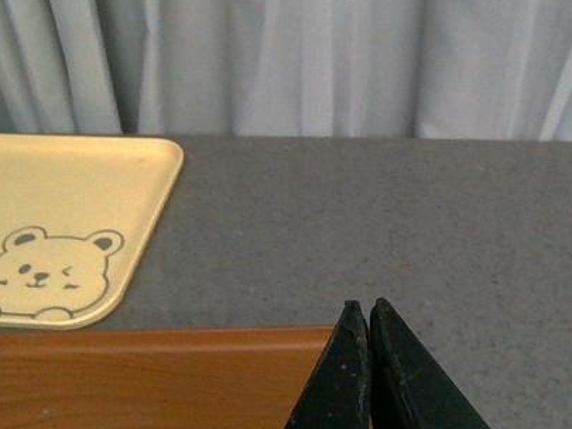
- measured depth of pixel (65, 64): 56 cm.
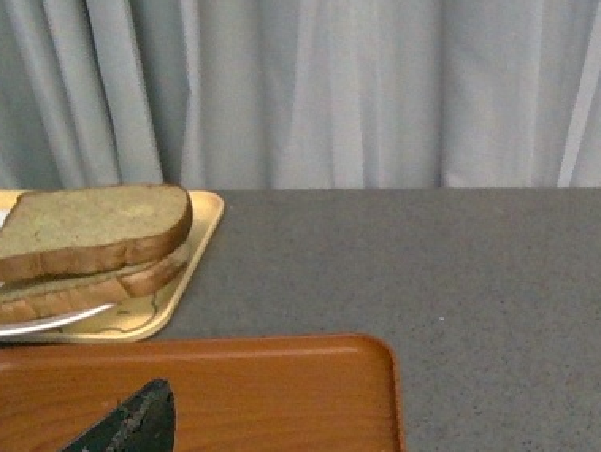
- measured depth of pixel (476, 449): 38 cm.
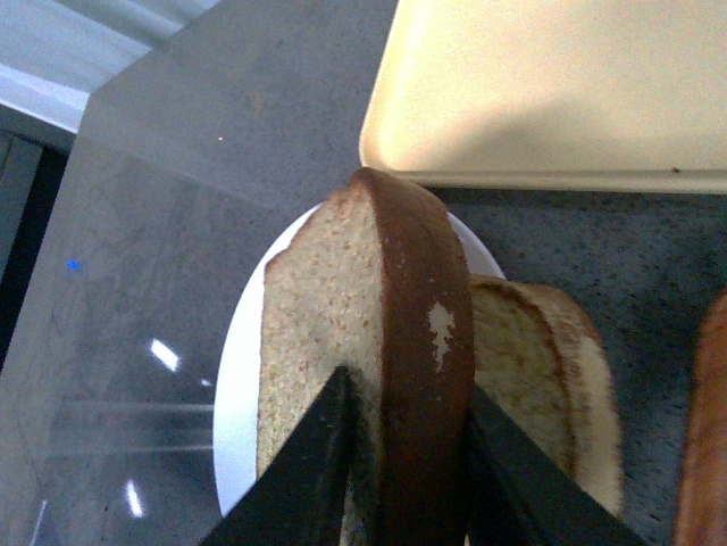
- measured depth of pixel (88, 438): 52 cm.
